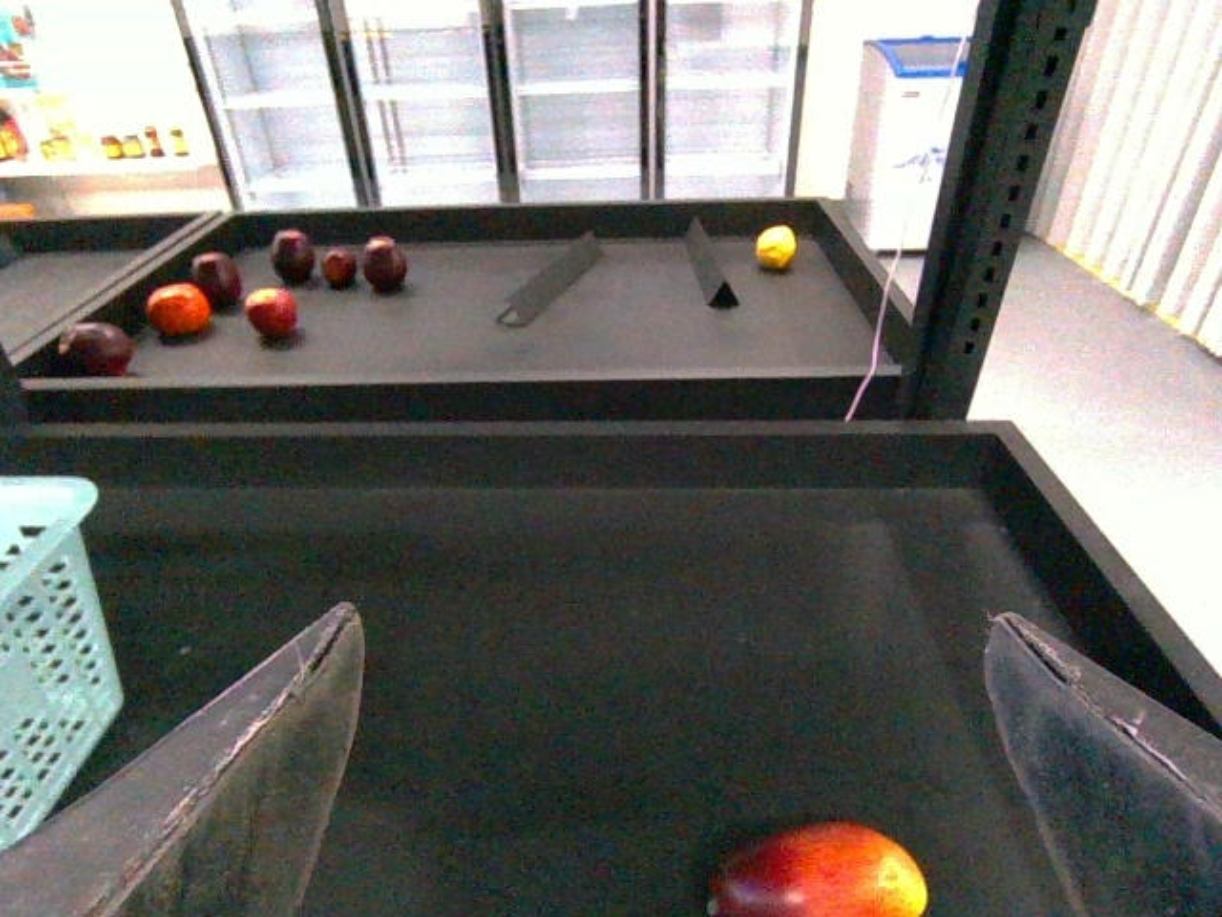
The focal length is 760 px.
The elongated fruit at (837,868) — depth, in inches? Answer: Maybe 16.5in.
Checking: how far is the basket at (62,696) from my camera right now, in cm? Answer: 49.2cm, roughly.
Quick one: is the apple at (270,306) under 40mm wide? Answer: no
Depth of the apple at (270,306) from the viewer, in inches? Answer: Roughly 42.9in from the viewpoint.
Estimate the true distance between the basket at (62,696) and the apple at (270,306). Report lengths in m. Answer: Approximately 0.722m.
